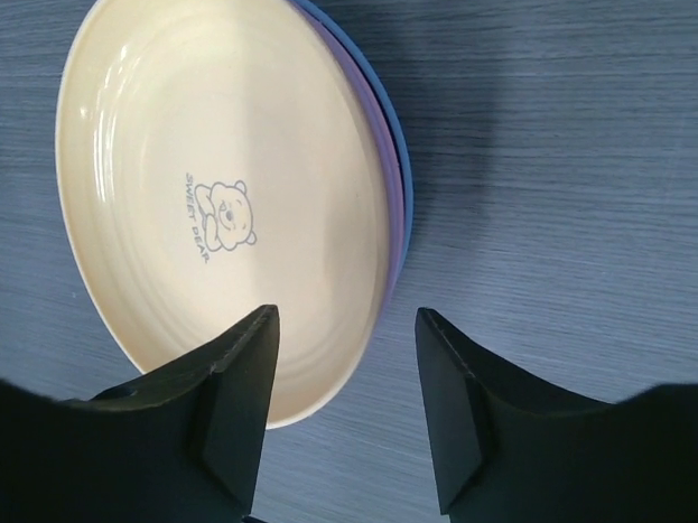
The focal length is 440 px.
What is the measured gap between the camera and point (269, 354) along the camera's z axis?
0.132 meters

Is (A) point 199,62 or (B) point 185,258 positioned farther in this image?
(B) point 185,258

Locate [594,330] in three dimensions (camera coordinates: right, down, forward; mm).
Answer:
(111, 32, 197)

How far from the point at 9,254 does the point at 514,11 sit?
1.267 feet

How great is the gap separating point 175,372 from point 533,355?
17.8 centimetres

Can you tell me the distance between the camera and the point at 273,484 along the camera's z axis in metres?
0.326

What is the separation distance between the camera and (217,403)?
82 mm

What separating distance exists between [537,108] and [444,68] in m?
0.041

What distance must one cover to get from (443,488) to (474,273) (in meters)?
0.122

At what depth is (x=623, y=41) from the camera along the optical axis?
15.5 cm

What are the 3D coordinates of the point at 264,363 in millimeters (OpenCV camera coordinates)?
(-24, 29, 124)

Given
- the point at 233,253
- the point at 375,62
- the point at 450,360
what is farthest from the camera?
the point at 233,253

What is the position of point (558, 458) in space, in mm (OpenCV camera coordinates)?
(25, 23, 51)

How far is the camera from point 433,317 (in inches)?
5.08

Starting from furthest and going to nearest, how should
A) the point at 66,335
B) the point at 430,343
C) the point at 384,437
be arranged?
1. the point at 66,335
2. the point at 384,437
3. the point at 430,343

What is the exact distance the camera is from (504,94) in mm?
176

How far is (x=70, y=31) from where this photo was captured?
24.6 cm

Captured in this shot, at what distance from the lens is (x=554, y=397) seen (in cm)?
7.2

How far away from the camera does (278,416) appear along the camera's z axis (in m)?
0.187

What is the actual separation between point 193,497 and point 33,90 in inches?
11.83

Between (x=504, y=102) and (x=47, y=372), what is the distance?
0.424m

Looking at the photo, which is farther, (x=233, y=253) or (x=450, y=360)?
(x=233, y=253)

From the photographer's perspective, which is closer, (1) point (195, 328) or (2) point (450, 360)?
(2) point (450, 360)
